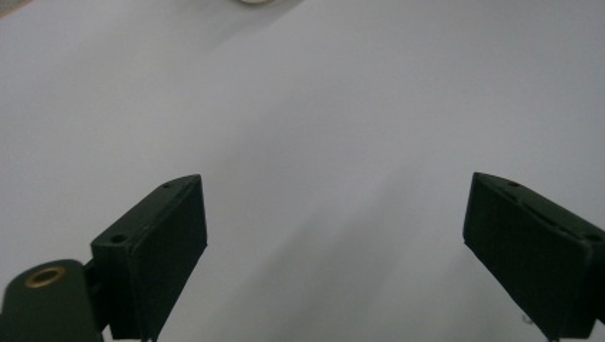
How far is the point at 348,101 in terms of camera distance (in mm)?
177

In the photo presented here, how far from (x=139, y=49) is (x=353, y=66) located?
16.3cm

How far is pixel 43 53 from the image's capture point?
0.25 meters

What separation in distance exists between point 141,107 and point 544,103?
0.23 metres

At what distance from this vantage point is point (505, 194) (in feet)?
0.27

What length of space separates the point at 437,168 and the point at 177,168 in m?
0.14

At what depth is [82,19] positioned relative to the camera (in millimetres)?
268

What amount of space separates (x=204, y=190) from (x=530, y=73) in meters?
0.19

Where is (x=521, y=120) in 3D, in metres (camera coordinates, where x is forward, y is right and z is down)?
(0.155, 0.110, -0.026)

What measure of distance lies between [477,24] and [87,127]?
257 mm

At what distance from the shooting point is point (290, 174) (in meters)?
0.16

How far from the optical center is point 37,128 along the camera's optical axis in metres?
0.21

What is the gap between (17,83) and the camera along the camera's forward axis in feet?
0.77

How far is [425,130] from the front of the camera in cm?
16.0

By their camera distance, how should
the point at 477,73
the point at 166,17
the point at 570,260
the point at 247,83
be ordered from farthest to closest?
1. the point at 166,17
2. the point at 247,83
3. the point at 477,73
4. the point at 570,260

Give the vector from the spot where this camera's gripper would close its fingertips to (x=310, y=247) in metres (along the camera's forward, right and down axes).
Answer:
(0.026, -0.006, 0.027)

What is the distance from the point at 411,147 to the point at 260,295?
0.10 meters

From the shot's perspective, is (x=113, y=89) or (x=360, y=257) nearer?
(x=360, y=257)

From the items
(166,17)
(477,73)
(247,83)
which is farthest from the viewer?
(166,17)

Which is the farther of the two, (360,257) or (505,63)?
(505,63)

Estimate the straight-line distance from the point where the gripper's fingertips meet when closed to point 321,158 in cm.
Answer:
5.0

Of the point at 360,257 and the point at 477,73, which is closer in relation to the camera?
the point at 360,257

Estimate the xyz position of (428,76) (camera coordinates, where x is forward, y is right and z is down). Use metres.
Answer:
(0.178, 0.073, -0.055)

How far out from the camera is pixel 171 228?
78mm

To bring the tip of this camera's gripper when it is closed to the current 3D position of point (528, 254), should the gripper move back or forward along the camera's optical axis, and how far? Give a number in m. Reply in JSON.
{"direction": "back", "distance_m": 0.040}

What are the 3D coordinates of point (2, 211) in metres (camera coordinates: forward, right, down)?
(0.175, -0.171, 0.023)

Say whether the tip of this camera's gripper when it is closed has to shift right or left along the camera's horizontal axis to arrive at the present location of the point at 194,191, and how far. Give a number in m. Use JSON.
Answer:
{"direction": "left", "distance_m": 0.041}
